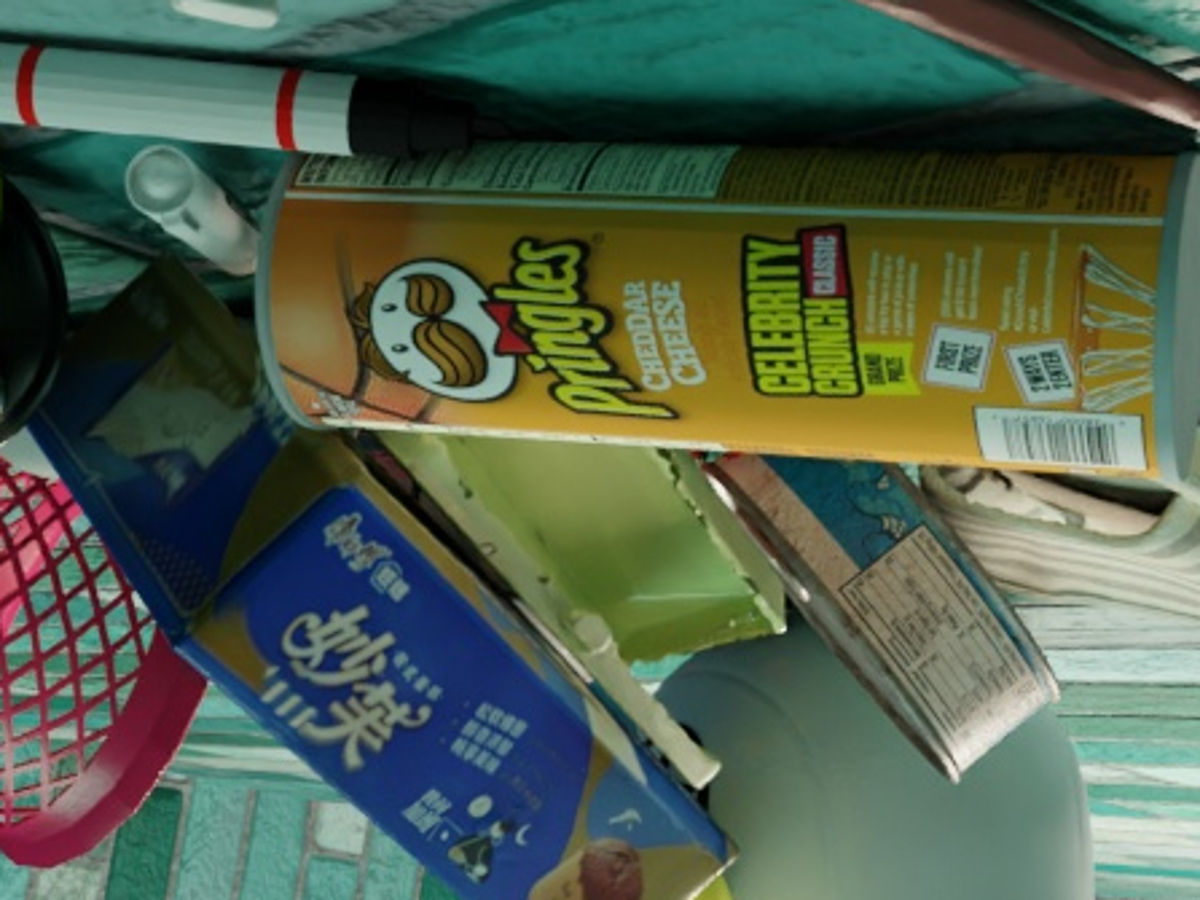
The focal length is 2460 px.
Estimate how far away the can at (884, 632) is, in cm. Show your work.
Endpoints: (729, 452), (975, 762)
Real span ≈ 12.7 cm
Span in pixels = √((975 - 729)² + (762 - 452)²) = 396 px
Distance from the camera = focal length × real span / span in pixels = 2460 × 12.7 / 396 = 78.9 cm
